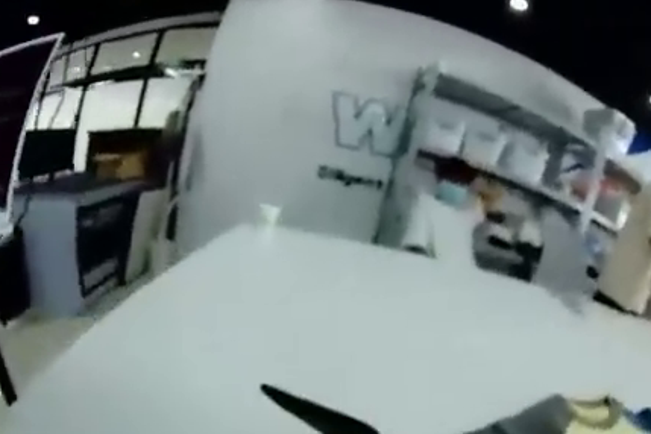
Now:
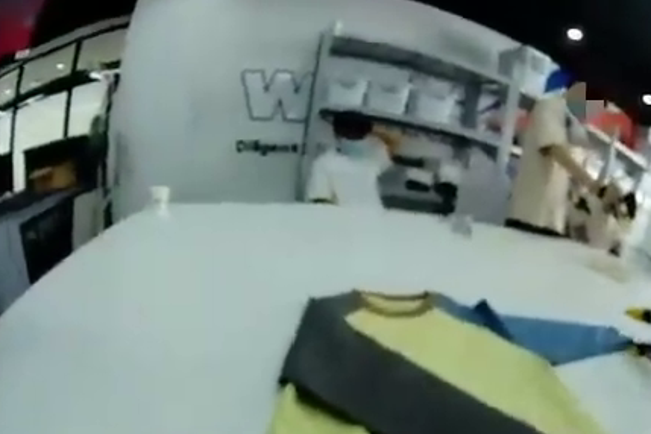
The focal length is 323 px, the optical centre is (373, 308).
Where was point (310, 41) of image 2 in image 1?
[407, 75]
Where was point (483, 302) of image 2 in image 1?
[647, 410]
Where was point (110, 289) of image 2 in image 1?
[246, 353]
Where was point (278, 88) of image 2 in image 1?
[369, 118]
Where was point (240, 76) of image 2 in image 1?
[331, 98]
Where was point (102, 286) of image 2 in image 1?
[229, 343]
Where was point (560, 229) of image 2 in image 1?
[641, 310]
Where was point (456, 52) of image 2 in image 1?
[544, 107]
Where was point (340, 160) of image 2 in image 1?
[442, 209]
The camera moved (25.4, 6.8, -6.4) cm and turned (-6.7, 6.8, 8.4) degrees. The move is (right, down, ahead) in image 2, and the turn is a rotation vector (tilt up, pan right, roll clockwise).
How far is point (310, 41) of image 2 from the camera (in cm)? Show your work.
In image 1: (407, 75)
Lens distortion: too large to triangulate
Depth ≈ 199.8 cm
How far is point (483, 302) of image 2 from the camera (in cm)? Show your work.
In image 1: (647, 410)
Lens distortion: too large to triangulate
Depth ≈ 51.1 cm
